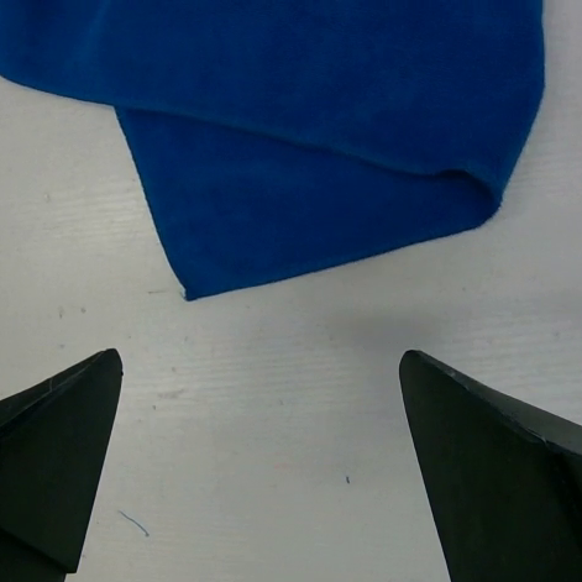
The gripper's remaining advance to be level with the blue towel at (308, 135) is 12.0 cm.
The side offset from the fingertips to the blue towel works out to 2.1 cm right.
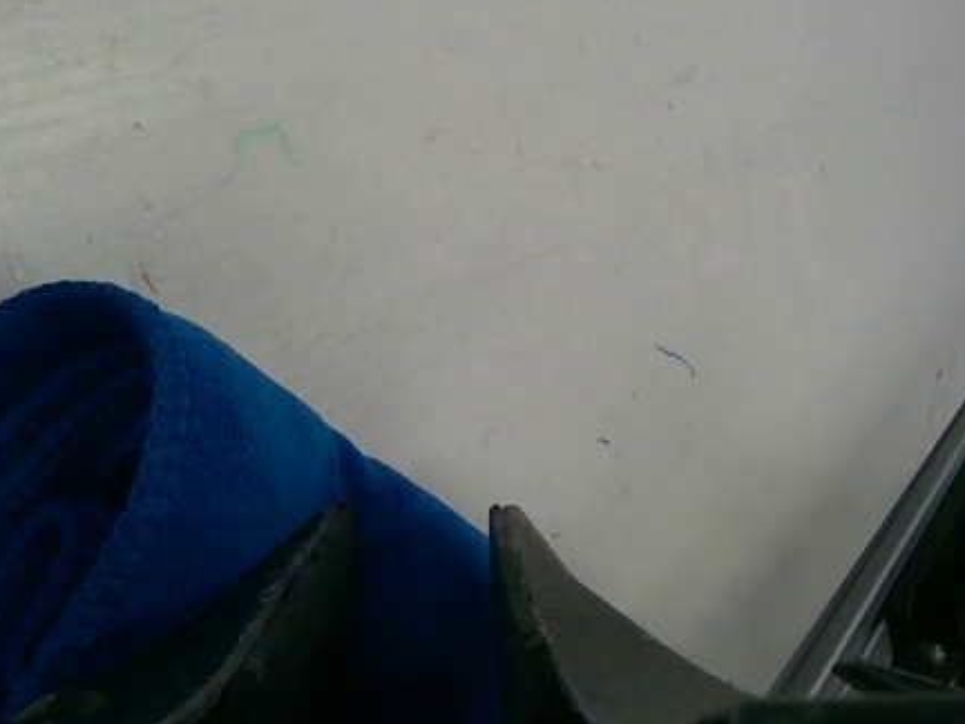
The side offset from the fingertips to the blue cloth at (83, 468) works out to 5.1 cm left.
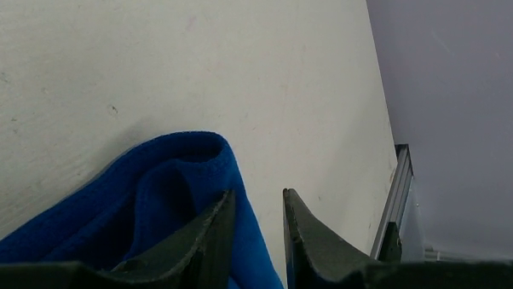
The side offset from the fingertips to the blue cloth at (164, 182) works out to 4.3 cm left.
